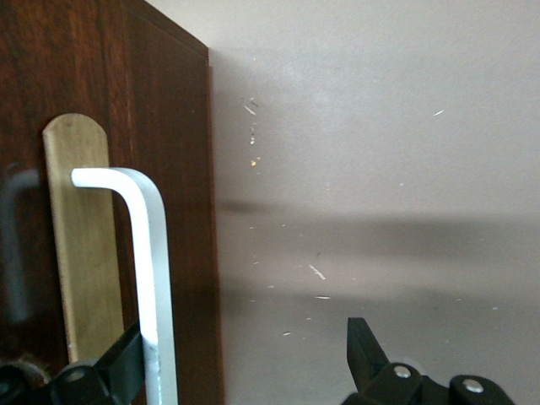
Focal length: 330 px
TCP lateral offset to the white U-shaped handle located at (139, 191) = Left 0.04 meters.
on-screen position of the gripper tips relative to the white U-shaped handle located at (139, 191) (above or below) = Below.
